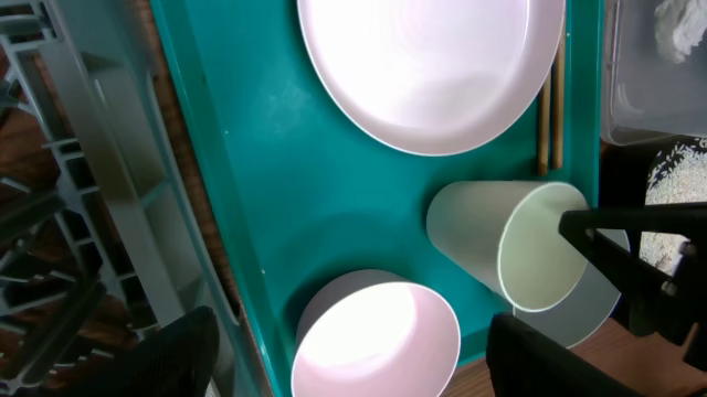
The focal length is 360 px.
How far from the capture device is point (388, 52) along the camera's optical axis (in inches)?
9.16

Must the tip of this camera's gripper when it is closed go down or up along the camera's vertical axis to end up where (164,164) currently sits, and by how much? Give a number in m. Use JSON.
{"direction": "up", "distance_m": 0.050}

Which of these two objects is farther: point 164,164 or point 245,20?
point 245,20

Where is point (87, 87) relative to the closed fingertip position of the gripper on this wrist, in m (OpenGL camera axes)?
(-0.081, 0.068, -0.014)

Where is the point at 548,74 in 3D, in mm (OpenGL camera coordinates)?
(149, 97, -275)

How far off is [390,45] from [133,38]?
0.476 feet

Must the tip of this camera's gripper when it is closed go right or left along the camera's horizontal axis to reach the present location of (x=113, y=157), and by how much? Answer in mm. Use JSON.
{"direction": "left", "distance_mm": 77}

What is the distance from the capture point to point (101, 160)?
0.375 feet

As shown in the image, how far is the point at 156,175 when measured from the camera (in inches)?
6.19

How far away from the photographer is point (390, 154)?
0.253 metres

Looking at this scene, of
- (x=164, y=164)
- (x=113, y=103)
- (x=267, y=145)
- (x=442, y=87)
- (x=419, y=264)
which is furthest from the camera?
(x=419, y=264)

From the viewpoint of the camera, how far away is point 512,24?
0.255 m

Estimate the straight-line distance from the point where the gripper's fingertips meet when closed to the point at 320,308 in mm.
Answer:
139

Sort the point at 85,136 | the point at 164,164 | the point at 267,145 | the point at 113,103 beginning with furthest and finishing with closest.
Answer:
1. the point at 267,145
2. the point at 164,164
3. the point at 113,103
4. the point at 85,136

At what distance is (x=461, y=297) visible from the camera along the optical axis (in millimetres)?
305

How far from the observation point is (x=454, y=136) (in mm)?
254

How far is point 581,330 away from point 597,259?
13.3cm

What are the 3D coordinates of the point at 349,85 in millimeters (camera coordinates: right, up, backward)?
(-3, 72, -225)

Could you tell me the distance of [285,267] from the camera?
0.248 m

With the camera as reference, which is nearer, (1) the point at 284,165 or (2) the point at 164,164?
(2) the point at 164,164

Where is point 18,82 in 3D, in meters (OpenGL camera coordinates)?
(-0.162, 0.057, -0.171)

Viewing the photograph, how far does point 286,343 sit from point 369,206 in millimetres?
118

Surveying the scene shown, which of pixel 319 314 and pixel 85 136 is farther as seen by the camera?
pixel 319 314

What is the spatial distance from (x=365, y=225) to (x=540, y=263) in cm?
12.0

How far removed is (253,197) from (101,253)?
3.45 inches

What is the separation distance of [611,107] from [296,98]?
0.268 meters

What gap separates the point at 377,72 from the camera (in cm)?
23.2
